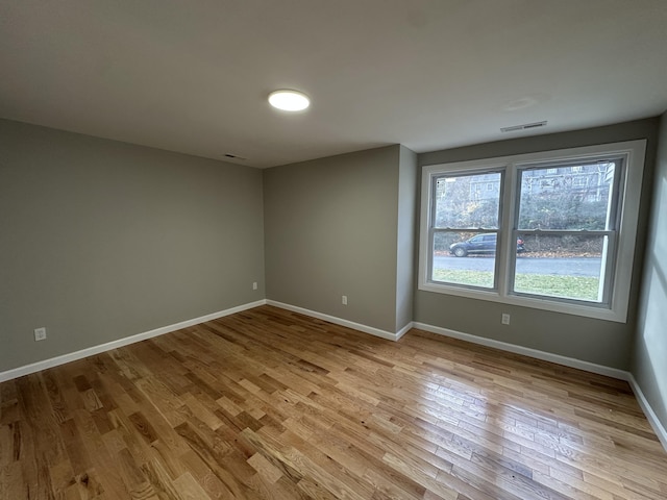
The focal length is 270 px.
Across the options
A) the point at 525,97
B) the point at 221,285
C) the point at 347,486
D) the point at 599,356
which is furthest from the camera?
the point at 221,285

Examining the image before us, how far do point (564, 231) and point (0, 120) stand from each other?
5.32 m

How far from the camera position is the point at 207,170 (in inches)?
150

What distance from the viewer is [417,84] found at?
1.75 metres

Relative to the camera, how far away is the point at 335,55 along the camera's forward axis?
1.45 metres

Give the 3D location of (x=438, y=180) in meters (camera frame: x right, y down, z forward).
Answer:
(1.35, -0.89, 3.47)

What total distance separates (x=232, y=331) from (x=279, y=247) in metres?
1.51

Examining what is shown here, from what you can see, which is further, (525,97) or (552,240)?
(552,240)

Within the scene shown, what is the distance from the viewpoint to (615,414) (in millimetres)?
2061

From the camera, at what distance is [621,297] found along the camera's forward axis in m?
2.46

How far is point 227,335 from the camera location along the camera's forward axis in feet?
11.3

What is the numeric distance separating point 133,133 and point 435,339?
13.3 feet

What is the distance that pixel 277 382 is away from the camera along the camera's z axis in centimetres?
246

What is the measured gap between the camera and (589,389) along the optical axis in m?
2.37

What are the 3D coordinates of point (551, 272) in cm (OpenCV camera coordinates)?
(229, 24, 283)

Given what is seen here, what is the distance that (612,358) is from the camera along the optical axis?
255cm

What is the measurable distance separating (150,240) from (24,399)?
1.77 meters

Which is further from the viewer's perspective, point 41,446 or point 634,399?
point 634,399

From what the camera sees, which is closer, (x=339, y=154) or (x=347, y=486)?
(x=347, y=486)

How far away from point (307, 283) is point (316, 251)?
540 mm

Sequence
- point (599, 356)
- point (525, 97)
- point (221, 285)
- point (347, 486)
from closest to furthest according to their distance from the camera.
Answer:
1. point (347, 486)
2. point (525, 97)
3. point (599, 356)
4. point (221, 285)

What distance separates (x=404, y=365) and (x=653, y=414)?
1.78 metres

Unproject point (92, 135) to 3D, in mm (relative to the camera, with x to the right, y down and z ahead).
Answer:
(-2525, -1194, 2820)
